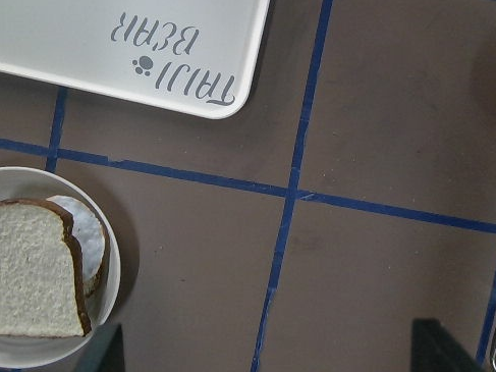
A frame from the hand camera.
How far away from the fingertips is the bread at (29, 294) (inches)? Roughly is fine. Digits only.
14

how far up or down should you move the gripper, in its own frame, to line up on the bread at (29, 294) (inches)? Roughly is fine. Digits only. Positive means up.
-4

